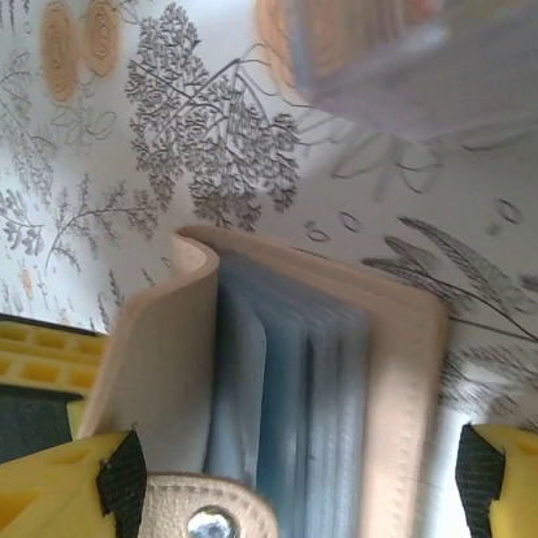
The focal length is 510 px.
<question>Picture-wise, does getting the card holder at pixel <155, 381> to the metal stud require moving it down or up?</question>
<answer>Down</answer>
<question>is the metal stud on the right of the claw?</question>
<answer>No</answer>
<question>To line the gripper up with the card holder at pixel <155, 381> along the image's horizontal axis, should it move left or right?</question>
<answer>Left</answer>
